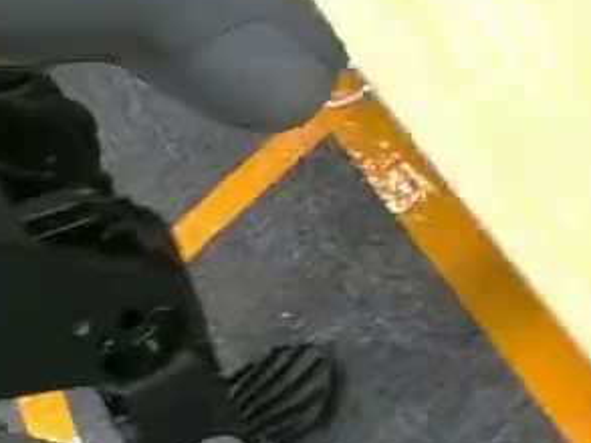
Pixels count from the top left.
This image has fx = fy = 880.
Query: the spot at [194, 401] further than 1000 millimeters from cam
Result: Nope.
Query: How far back from the lens is the spot at [186, 317]?
Result: ~433 millimeters.
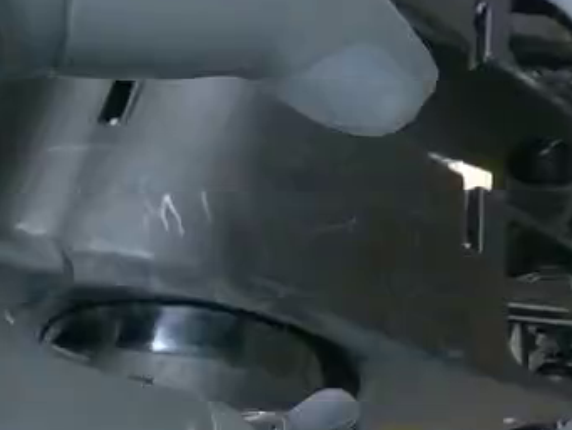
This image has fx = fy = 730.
Query: the spot at [37, 252] further than 390 millimeters from cam
Result: Nope.
Query: How far back from the lens is the spot at [571, 283]?
Result: ~303 millimeters.
